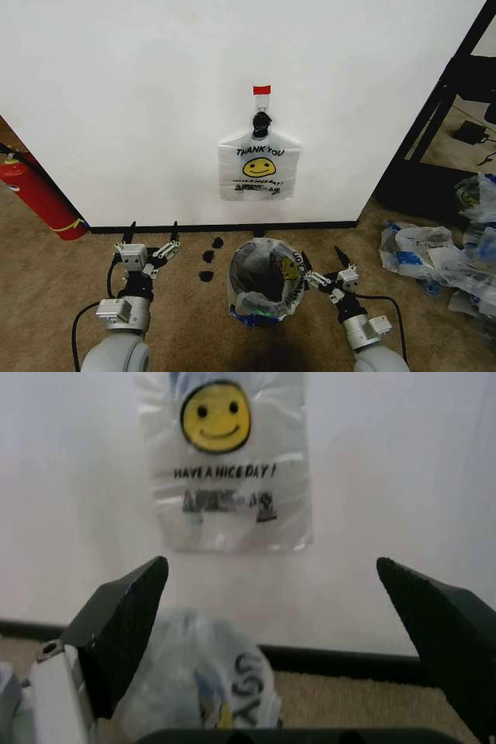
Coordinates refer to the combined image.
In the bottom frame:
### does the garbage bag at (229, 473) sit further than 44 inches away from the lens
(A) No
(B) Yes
A

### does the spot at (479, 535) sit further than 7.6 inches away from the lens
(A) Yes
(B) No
A

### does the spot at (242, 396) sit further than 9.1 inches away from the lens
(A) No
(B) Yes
B

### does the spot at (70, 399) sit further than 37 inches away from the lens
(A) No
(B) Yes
A

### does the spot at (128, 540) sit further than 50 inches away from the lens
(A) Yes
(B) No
B

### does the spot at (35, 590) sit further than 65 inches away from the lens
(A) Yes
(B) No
B

